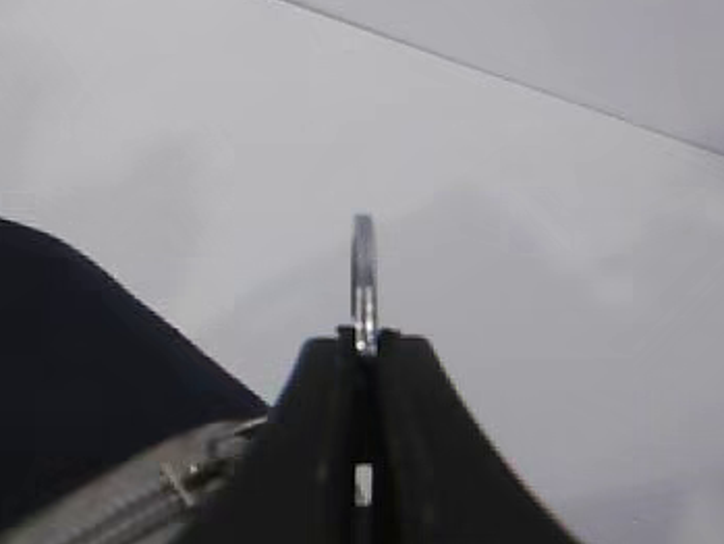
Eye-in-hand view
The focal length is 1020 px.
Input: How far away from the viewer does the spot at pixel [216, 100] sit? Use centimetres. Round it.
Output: The camera is 52 cm from the spot at pixel [216, 100].
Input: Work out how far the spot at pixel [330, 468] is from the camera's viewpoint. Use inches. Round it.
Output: Its depth is about 3 in.
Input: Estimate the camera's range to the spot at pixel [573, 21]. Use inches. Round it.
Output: Approximately 17 in.
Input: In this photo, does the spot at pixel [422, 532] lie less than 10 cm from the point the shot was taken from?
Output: Yes
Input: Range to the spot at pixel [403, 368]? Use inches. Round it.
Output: 4 in or so.
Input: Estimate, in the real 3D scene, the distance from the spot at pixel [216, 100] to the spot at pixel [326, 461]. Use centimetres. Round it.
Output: Around 45 cm, point to point.
